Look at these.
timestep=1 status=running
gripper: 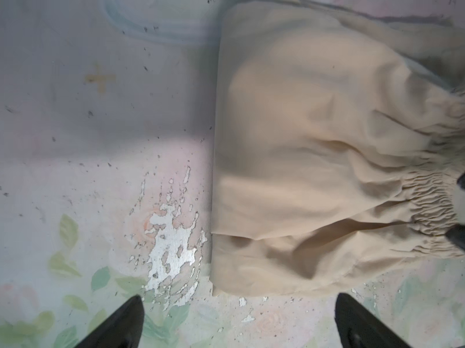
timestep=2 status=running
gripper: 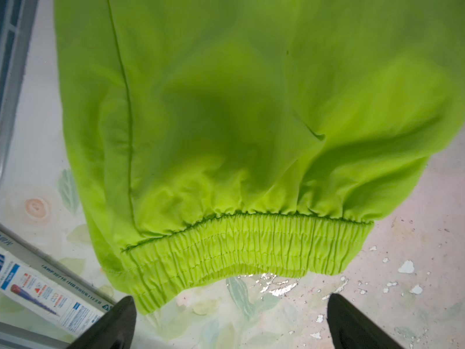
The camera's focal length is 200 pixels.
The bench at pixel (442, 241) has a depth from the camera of 9.8 inches.
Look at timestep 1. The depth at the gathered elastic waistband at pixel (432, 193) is 7.5 inches.
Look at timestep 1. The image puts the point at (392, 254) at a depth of 8.2 inches.
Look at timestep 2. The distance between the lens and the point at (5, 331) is 8.8 inches.
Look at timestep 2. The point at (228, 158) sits 6.1 inches from the camera.
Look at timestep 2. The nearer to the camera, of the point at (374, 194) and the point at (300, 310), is the point at (374, 194).
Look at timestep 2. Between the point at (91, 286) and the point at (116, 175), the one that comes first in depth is the point at (116, 175).
